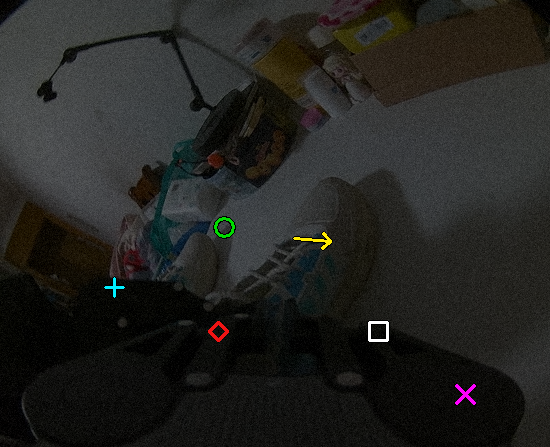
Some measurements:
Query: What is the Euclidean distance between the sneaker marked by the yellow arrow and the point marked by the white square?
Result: around 14.6 cm
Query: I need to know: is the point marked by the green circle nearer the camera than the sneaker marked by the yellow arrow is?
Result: no
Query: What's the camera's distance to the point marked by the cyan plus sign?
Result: around 16.2 cm
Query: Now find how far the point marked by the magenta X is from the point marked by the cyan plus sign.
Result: around 20.4 cm
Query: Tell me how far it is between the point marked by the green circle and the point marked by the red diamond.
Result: around 47.8 cm
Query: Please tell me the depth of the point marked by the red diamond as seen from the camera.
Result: around 8.0 cm
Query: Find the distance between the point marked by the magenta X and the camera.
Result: around 4.1 cm
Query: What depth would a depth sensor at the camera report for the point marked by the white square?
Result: around 7.7 cm
